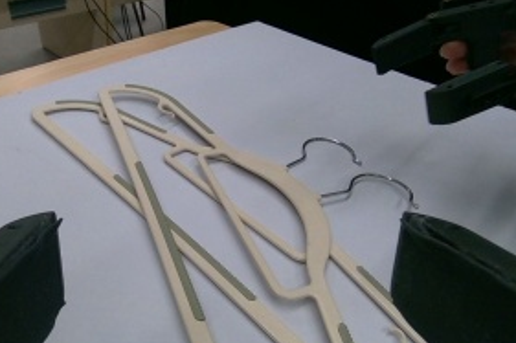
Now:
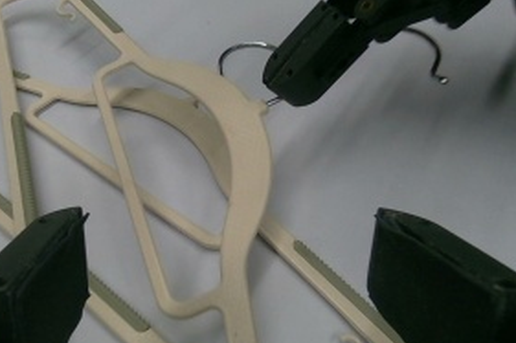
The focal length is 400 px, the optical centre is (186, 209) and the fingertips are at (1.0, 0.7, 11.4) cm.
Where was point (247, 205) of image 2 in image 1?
[319, 238]
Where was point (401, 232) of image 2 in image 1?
[430, 237]
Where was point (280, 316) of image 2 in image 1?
[346, 309]
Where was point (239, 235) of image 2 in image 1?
[317, 256]
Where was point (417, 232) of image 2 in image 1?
[448, 237]
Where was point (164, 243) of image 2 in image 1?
[266, 251]
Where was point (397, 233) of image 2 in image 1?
[426, 238]
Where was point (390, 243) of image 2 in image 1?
[417, 247]
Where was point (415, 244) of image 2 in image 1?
[448, 250]
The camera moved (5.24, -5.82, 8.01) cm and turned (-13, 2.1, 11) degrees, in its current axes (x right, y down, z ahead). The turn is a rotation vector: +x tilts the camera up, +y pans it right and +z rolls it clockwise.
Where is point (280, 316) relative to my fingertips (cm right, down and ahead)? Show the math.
Match in image 1: (346, 309)
Lens distortion: small
Corrected for the turn = (346, 309) rotated by (13, -2.1, -11) degrees = (333, 187)
Parallax in y = 187 − 316 = -129 px
Pixels from centre = 187 − 209 = -22 px
Depth = (focal length × move down − pixels from centre × move ahead) / parallax = (400 × (-5.82) − (-22) × 8.01) / (-129) = (-2328 − (-176.22)) / (-129) = -2151.78 / (-129) = 16.7 cm
Right of the camera = (x − centre x) × depth / focal length = (280 − 186) × 16.7 / 400 = 3.9 cm
Down from the camera = (y − centre y) × depth / focal length = (316 − 209) × 16.7 / 400 = 4.5 cm
Offset = (right, down, depth) − fingertips = (3.9, 4.5, 16.7) − (1.0, 0.7, 11.4) = (2.9, 3.8, 5.3) cm
Between the fingers? no
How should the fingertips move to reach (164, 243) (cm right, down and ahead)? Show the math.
Match in image 1: (266, 251)
Lens distortion: small
Corrected for the turn = (266, 251) rotated by (13, -2.1, -11) degrees = (249, 146)
Parallax in y = 146 − 243 = -97 px
Pixels from centre = 146 − 209 = -63 px
Depth = (focal length × move down − pixels from centre × move ahead) / parallax = (400 × (-5.82) − (-63) × 8.01) / (-97) = (-2328 − (-504.63)) / (-97) = -1823.37 / (-97) = 18.8 cm
Right of the camera = (x − centre x) × depth / focal length = (164 − 186) × 18.8 / 400 = -1.0 cm
Down from the camera = (y − centre y) × depth / focal length = (243 − 209) × 18.8 / 400 = 1.6 cm
Offset = (right, down, depth) − fingertips = (-1.0, 1.6, 18.8) − (1.0, 0.7, 11.4) = (-2.0, 0.9, 7.4) cm
Between the fingers? no
